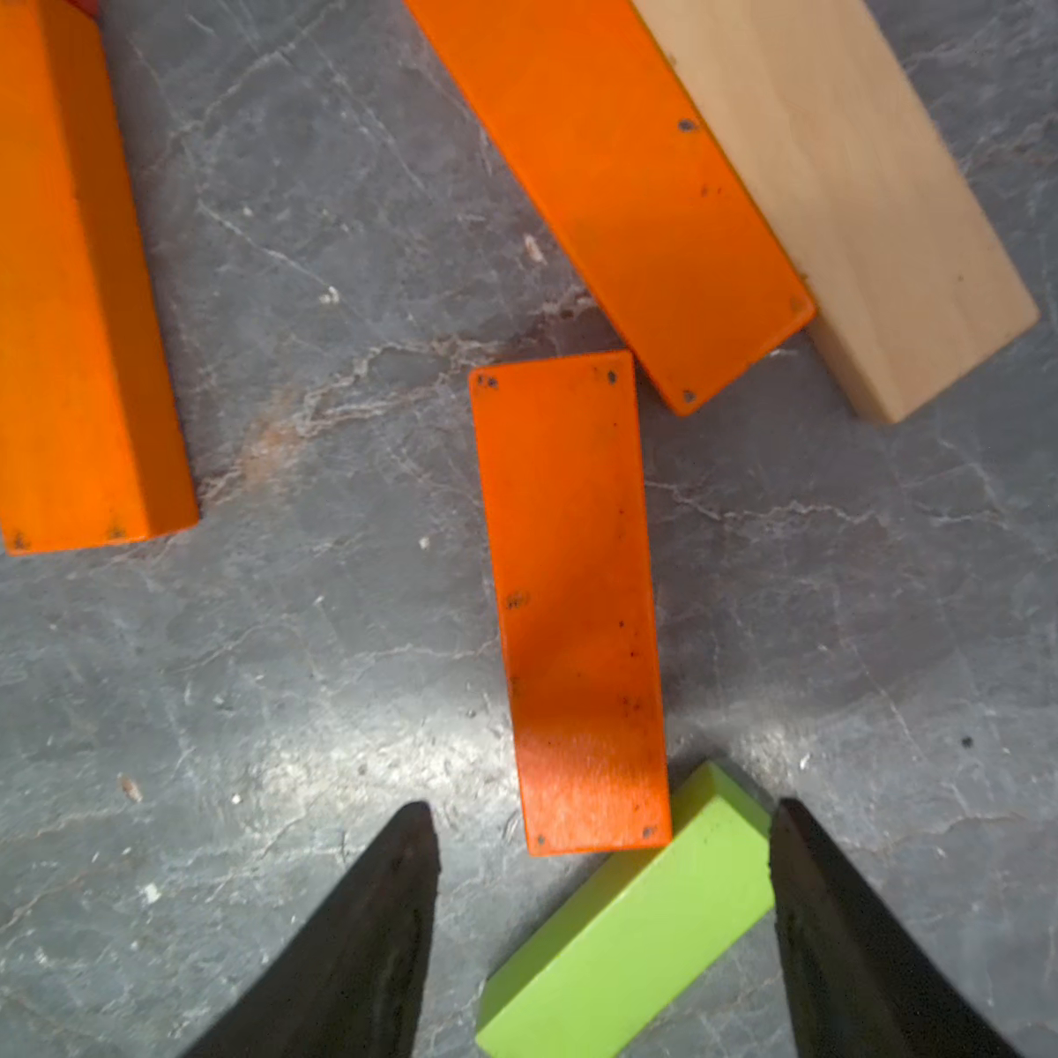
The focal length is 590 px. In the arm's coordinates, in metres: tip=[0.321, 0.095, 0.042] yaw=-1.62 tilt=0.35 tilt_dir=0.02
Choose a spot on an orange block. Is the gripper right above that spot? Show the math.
Orange block: at (575, 597)
Where the gripper would land: (611, 774)
Error right in the image ~ -0.008 m
Error up in the image ~ 0.034 m
Image right, in the arm's axes = (cos(yaw), sin(yaw)) = (cos(-1.62), sin(-1.62)) = (-0.049, -0.999)
Image up, in the arm's axes = (-sin(yaw), cos(yaw)) = (0.999, -0.049)
Move = error right * image right + error up * image up = -0.008 * (-0.049, -0.999) + 0.034 * (0.999, -0.049) = (0.034, 0.006) m
Target = tip + move = (0.321, 0.095) + (0.034, 0.006) = (0.355, 0.101) m
Length of the move = sqrt(0.034**2 + 0.006**2) = 0.035 m
Lined up (within 0.02 m)? 0.035 >= 0.02, so no
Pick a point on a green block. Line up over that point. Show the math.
Green block: at (634, 942)
Where the gripper would land: (611, 774)
Error right in the image ~ 0.005 m
Error up in the image ~ -0.038 m
Image right, in the arm's axes = (cos(yaw), sin(yaw)) = (cos(-1.62), sin(-1.62)) = (-0.049, -0.999)
Image up, in the arm's axes = (-sin(yaw), cos(yaw)) = (0.999, -0.049)
Move = error right * image right + error up * image up = 0.005 * (-0.049, -0.999) + (-0.038) * (0.999, -0.049) = (-0.038, -0.003) m
Target = tip + move = (0.321, 0.095) + (-0.038, -0.003) = (0.283, 0.092) m
Length of the move = sqrt((-0.038)**2 + (-0.003)**2) = 0.038 m
Lined up to begin with (within 0.02 m)? 0.038 >= 0.02, so no
